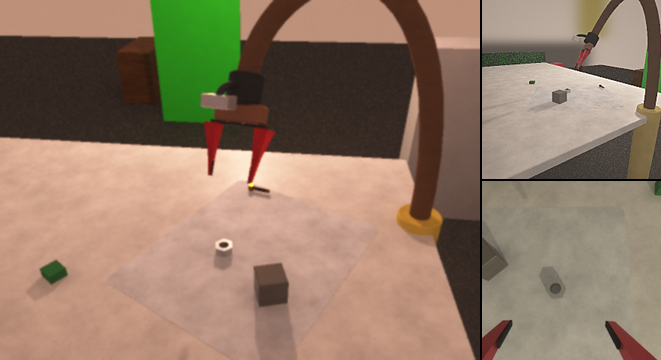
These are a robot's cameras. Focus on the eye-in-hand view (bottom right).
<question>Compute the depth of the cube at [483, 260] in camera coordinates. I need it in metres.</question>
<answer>Approximately 0.247 metres</answer>
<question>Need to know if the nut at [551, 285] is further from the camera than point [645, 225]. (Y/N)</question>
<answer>N</answer>
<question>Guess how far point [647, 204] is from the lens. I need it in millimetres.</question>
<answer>Approximately 332 millimetres</answer>
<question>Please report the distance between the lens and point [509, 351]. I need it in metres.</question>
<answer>Approximately 0.248 metres</answer>
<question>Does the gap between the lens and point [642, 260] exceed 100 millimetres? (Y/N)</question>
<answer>Y</answer>
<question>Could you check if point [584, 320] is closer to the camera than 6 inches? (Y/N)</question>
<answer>N</answer>
